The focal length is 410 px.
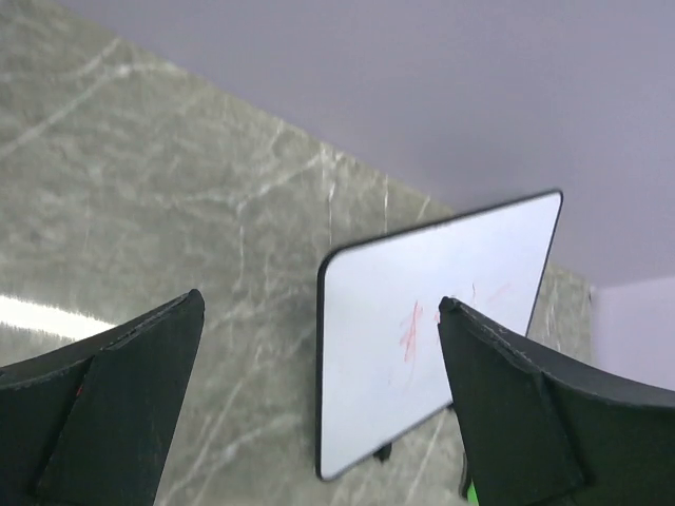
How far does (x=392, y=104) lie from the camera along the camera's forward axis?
0.55 metres

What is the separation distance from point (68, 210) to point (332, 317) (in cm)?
30.9

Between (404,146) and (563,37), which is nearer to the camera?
(563,37)

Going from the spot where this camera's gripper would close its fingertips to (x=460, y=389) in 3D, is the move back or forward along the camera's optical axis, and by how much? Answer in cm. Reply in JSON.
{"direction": "back", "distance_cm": 2.6}

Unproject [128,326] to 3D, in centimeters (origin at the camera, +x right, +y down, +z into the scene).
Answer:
(-5.5, 1.9, 10.9)

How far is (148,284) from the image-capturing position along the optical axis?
46.2 cm

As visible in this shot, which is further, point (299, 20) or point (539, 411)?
point (299, 20)

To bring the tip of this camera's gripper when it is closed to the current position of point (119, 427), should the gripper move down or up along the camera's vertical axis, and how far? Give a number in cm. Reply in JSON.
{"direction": "down", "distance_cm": 2.2}

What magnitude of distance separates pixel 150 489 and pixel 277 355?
1.357ft

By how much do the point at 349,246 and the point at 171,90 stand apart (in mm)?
347

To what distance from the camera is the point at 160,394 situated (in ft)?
0.37

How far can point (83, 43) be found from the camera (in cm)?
49.0

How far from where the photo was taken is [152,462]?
0.361 feet

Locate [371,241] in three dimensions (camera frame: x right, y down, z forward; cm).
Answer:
(3.3, -1.3, 38.1)

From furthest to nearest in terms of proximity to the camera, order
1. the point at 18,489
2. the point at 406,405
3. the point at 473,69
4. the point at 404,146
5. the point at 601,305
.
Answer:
the point at 601,305 → the point at 404,146 → the point at 406,405 → the point at 473,69 → the point at 18,489

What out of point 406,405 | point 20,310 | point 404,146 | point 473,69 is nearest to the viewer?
point 20,310

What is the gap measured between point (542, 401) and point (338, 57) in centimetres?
50.0

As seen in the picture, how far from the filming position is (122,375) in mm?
95

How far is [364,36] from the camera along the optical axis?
463mm

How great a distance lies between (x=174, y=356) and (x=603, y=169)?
2.136ft

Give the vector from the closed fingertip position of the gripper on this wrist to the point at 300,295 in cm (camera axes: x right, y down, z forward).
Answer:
(-4.2, 3.6, 40.3)

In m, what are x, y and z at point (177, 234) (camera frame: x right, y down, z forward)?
(-0.189, -0.025, 0.492)

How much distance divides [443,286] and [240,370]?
25.8 centimetres

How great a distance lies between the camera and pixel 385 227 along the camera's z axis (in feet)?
2.15

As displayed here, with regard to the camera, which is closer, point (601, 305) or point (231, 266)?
point (231, 266)

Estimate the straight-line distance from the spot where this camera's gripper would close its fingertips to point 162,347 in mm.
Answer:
55

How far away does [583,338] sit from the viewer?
2.812 feet
